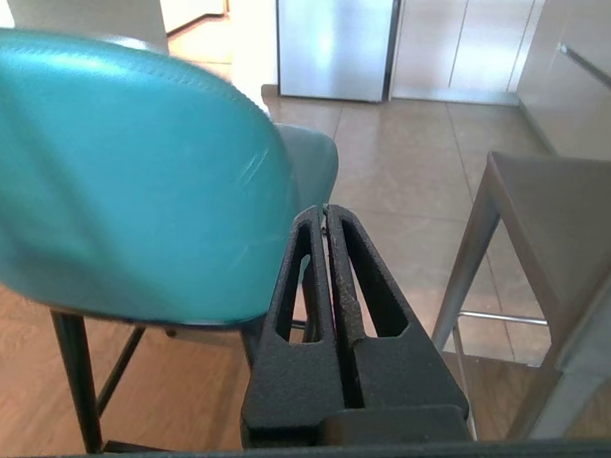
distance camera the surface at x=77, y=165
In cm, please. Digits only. 26.3
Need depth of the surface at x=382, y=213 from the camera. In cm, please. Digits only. 154.0
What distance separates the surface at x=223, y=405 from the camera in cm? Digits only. 92.9
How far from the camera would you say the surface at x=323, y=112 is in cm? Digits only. 231.4
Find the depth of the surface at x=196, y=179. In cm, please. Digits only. 27.4
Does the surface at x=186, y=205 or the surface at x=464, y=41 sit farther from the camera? surface at x=464, y=41
